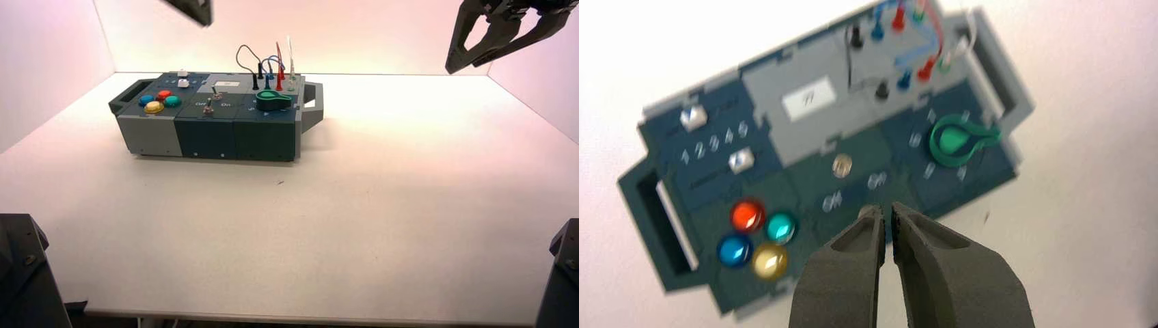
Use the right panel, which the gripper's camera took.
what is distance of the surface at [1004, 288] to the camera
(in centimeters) The camera is 7.0 cm from the surface at [1004, 288].
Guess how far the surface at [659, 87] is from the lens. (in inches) Maybe 14.4 in.
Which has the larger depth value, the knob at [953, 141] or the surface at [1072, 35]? The surface at [1072, 35], it's more distant.
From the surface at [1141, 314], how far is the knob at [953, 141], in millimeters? It comes to 348 mm.
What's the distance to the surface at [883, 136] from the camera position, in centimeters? Depth: 28.4 cm.
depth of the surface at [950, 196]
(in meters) Looks like 0.281 m.
